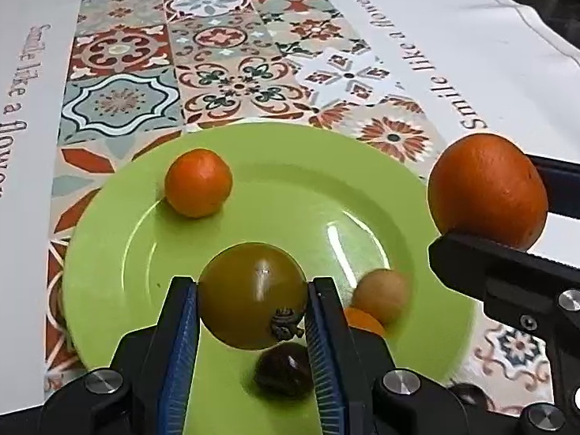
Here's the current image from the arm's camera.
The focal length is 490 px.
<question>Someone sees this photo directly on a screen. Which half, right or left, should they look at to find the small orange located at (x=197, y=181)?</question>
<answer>left</answer>
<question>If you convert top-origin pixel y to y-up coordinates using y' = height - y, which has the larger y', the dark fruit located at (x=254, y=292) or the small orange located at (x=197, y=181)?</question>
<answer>the small orange</answer>
